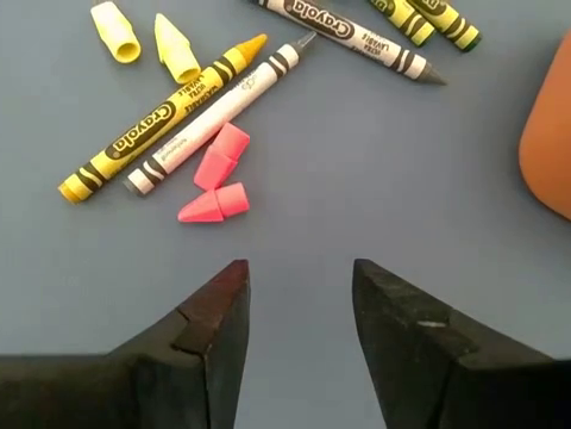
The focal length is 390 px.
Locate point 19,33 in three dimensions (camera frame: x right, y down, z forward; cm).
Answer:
(-9.6, -6.5, 13.5)

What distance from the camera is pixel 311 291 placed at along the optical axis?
145 millimetres

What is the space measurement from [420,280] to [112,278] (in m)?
0.115

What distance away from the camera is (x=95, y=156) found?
0.428 feet

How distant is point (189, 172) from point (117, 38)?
0.170 feet

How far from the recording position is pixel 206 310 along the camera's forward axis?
73mm

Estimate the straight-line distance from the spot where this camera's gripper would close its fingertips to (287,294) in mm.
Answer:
36

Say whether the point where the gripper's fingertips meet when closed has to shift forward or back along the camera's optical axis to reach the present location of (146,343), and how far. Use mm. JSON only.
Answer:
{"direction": "back", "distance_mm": 49}

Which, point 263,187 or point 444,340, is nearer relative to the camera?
point 444,340

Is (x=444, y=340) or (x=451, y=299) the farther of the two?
(x=451, y=299)

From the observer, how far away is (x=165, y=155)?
13.4cm

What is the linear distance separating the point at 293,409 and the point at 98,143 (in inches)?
4.67

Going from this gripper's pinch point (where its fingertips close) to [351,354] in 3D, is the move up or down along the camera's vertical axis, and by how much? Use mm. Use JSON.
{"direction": "down", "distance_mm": 33}

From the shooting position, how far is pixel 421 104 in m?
0.159

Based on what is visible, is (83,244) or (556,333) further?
(556,333)

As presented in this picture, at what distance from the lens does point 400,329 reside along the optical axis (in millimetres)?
77

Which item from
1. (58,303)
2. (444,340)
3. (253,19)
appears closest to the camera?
(444,340)

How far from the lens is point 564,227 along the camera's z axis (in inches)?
6.52

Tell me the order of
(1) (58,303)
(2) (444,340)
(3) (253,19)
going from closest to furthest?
(2) (444,340) → (1) (58,303) → (3) (253,19)

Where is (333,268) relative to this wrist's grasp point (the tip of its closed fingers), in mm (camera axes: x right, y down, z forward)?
(12, 2, 38)

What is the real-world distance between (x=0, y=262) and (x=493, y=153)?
190 millimetres

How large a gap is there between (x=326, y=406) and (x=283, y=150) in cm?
9.6

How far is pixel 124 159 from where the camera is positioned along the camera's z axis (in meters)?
0.132

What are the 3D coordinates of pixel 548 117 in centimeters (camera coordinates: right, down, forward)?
(9.8, -3.6, 14.8)

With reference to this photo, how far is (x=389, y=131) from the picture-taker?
0.511 feet

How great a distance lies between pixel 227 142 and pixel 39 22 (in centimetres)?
8.2

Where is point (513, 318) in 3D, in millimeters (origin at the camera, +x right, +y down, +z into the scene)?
(91, 42, 158)
